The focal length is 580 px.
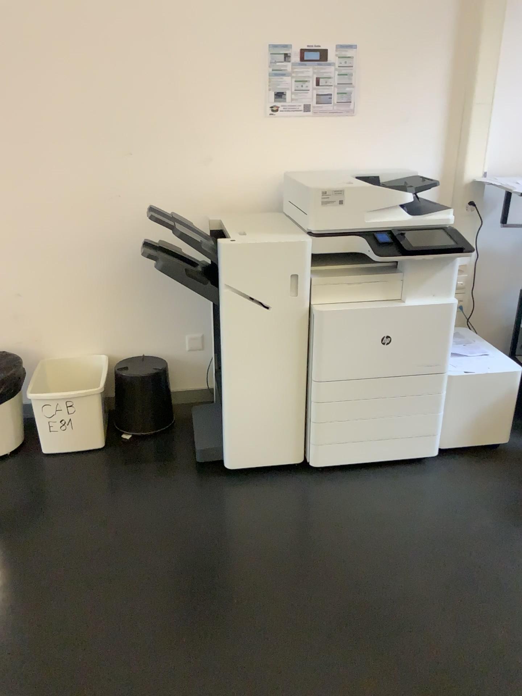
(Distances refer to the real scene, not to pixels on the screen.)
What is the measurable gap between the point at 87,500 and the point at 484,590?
1489 millimetres

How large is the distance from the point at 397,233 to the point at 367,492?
104cm

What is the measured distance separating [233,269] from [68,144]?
102 centimetres

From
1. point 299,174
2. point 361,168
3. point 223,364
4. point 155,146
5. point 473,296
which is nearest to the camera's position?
point 223,364

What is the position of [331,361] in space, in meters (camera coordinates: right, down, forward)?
(0.28, 0.08, 2.28)

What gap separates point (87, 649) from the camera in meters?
1.67

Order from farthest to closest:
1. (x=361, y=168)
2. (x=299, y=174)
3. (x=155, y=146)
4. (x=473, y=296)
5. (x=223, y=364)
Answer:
(x=473, y=296), (x=361, y=168), (x=155, y=146), (x=299, y=174), (x=223, y=364)

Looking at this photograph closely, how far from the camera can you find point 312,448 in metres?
2.45

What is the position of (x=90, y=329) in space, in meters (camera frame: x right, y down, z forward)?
(-0.84, -0.06, 2.84)

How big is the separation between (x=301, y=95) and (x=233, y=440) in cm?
157

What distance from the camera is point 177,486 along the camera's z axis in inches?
94.3

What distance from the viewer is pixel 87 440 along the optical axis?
2.63 metres

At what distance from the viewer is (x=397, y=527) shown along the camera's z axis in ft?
7.08

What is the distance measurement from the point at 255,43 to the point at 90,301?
4.57ft

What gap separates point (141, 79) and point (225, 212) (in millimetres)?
670

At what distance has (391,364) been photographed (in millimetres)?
2332

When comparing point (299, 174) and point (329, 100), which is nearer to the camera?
point (299, 174)

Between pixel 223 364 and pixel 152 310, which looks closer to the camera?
pixel 223 364

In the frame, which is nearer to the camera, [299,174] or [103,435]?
[299,174]

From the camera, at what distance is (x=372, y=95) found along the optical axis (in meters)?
2.68

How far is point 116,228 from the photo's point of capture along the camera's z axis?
2689mm

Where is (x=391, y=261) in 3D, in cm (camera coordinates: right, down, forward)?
(52, -31, 228)

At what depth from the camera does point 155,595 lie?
1.85 metres
